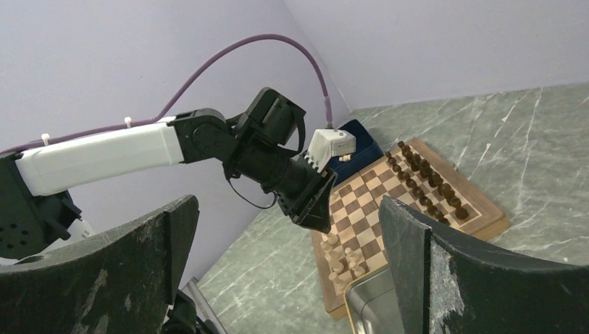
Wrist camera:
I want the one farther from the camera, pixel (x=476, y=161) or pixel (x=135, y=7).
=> Pixel (x=135, y=7).
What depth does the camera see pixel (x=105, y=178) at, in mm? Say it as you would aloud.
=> Three hundred ninety-six millimetres.
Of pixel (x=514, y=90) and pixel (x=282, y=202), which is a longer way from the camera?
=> Pixel (x=514, y=90).
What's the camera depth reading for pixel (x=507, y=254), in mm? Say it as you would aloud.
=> Seventy-seven millimetres.
